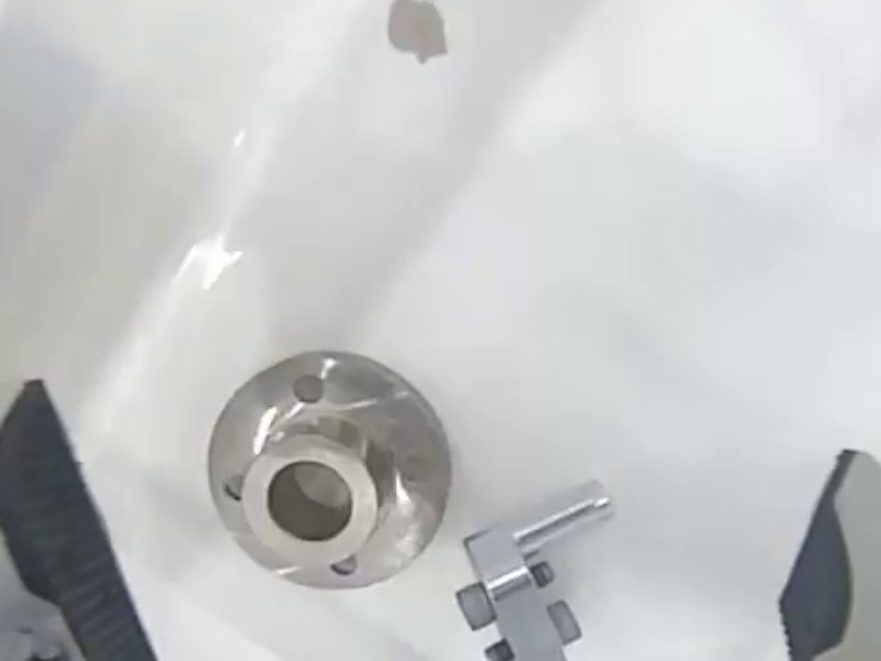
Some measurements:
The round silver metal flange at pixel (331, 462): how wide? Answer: roughly 0.052m
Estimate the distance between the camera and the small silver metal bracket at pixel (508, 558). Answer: 0.200m from the camera.
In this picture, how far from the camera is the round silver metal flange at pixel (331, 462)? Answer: Roughly 0.184m from the viewpoint.
